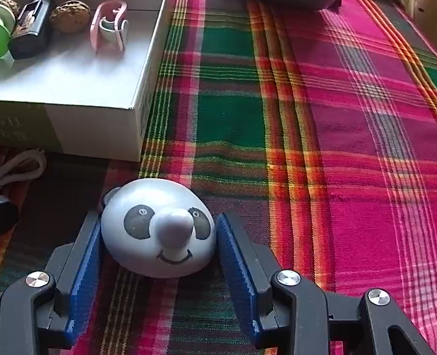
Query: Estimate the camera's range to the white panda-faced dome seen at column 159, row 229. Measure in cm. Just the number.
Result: 10.3
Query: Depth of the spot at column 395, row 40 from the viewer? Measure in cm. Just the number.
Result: 25.2
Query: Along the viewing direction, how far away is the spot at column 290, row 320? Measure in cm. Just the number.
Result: 7.4
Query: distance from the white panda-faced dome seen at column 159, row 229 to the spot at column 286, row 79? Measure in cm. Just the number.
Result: 13.2
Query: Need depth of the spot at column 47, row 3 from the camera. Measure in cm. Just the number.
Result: 17.9
